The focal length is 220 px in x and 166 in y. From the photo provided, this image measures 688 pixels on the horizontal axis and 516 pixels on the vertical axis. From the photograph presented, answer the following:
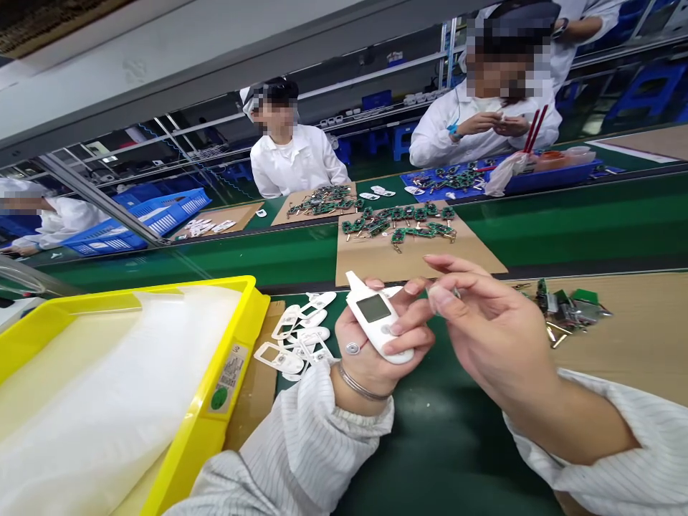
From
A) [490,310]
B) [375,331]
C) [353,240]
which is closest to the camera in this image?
[490,310]

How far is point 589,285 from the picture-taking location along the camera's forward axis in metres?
0.381

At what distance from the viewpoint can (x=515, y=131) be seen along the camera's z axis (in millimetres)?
790

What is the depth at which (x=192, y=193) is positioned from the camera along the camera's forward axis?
1150 millimetres

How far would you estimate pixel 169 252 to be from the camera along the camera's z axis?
909 mm

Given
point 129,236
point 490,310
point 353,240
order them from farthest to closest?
1. point 129,236
2. point 353,240
3. point 490,310

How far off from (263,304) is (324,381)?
0.267 metres

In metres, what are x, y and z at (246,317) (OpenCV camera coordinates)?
(-0.166, 0.134, 0.368)

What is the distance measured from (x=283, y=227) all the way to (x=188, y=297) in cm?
44.0

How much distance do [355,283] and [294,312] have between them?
0.870ft

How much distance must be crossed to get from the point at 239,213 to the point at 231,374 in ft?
2.850

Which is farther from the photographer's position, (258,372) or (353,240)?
(353,240)

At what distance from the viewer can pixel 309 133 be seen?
100.0cm

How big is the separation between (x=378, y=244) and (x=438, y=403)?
38.2 centimetres

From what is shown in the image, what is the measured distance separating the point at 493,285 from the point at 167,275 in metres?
1.317

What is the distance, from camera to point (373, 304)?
21.0 cm

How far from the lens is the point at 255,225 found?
0.829 meters

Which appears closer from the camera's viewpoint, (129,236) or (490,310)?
(490,310)

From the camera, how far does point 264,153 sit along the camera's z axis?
3.366ft

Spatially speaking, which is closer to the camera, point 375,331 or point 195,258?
point 375,331

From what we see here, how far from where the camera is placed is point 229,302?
40.2 cm

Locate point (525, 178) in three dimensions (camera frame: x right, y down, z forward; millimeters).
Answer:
(459, -271, 605)

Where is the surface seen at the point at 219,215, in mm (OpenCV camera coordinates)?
(-594, -266, 1004)
